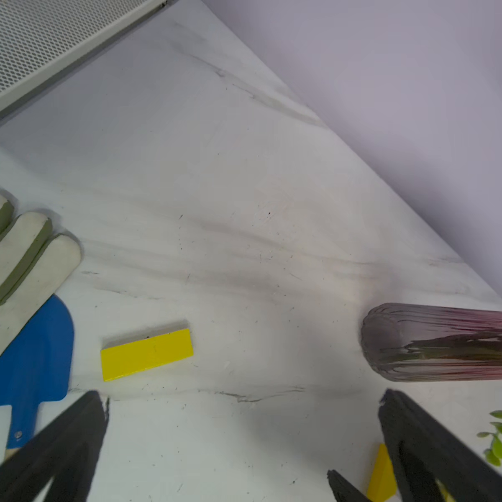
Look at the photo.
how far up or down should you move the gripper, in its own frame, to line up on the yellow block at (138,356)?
For the arm to point straight at the yellow block at (138,356), its up/down shift in the gripper frame is 5.6 inches down.
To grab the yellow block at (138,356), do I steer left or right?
To reach the yellow block at (138,356), the hand has to go left.
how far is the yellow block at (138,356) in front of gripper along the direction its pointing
Ignoring sideways offset, the yellow block at (138,356) is ahead of the fingertips along the approach axis by 6.1 inches.
